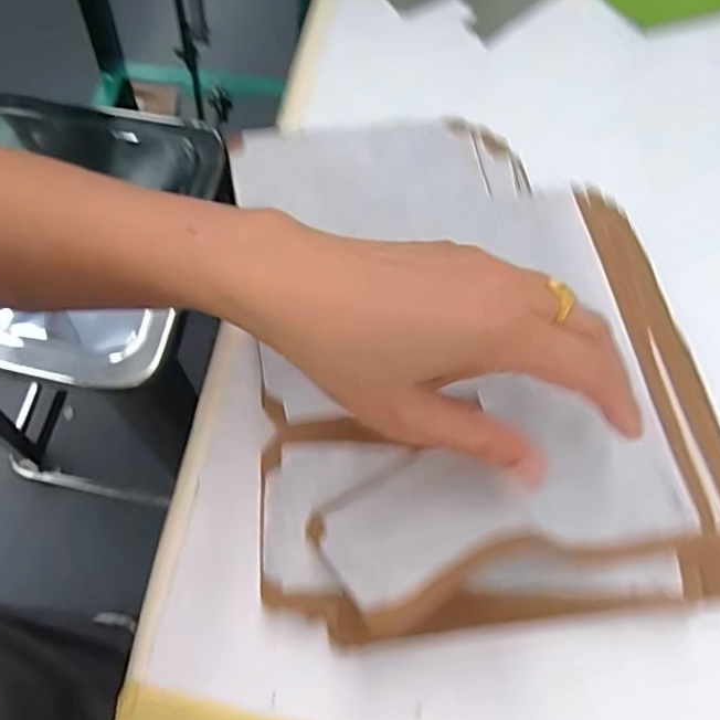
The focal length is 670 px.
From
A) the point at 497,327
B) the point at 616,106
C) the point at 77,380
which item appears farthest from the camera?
the point at 77,380

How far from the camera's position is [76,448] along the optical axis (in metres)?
1.08

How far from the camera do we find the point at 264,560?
28.5 cm

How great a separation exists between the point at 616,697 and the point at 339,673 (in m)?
0.32

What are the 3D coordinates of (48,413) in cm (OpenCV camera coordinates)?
(-51.2, 8.6, 105.6)

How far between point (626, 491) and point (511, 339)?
130mm

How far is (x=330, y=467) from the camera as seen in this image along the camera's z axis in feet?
1.00

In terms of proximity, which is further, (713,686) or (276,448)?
(713,686)

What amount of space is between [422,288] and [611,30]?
336 mm

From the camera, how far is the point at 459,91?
47.3cm

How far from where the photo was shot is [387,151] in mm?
376

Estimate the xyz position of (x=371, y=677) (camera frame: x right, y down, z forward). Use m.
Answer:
(0.003, 0.130, 0.293)

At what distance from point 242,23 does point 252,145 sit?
3.044ft

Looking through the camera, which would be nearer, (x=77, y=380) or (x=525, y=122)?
(x=525, y=122)

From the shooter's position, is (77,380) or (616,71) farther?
(77,380)

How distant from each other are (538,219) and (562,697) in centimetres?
36.2

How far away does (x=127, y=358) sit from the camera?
547mm

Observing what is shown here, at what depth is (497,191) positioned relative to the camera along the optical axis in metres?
0.38

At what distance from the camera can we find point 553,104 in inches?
19.13

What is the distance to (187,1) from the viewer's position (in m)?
1.05

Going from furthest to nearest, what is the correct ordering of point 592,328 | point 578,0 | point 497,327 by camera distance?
point 578,0, point 592,328, point 497,327

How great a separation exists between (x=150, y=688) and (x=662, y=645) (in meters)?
0.40

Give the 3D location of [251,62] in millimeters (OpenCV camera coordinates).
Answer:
(-214, -584, 1235)
